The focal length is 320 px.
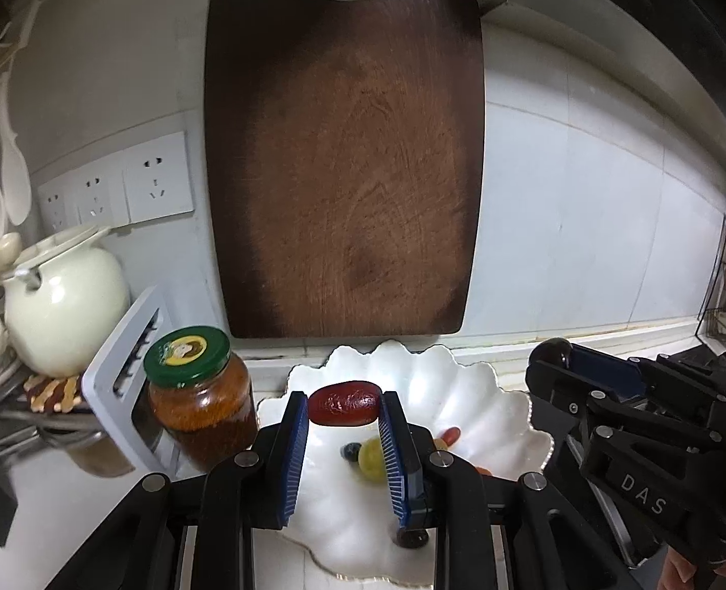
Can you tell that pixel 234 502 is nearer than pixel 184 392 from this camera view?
Yes

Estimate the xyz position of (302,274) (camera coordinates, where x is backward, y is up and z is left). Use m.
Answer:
(-0.314, 0.021, 0.060)

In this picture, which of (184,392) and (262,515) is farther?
(184,392)

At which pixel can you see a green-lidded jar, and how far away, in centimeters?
(198, 391), 22.3 centimeters

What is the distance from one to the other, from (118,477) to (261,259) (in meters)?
0.313

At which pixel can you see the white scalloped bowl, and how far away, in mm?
(475, 407), 336 mm

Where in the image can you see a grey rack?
[122, 381]

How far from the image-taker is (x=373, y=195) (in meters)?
0.287

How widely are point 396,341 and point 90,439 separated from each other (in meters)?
0.370

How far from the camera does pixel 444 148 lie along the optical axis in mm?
271

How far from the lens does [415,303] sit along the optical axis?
33.9cm

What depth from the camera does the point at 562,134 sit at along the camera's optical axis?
294 millimetres

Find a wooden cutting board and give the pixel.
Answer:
(346,161)

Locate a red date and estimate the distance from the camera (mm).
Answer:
(343,407), 117 mm

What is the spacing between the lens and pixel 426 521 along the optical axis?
0.060 m

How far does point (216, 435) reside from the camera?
0.234 meters

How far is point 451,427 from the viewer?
12.54 inches

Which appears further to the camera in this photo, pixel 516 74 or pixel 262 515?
pixel 516 74

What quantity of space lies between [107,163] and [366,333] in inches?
14.50

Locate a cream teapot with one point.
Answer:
[65,315]

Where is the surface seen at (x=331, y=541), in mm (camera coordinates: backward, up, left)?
(-200, -202, 23)

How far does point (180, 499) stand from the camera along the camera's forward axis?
2.16 inches

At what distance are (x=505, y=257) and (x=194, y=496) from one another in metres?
0.389
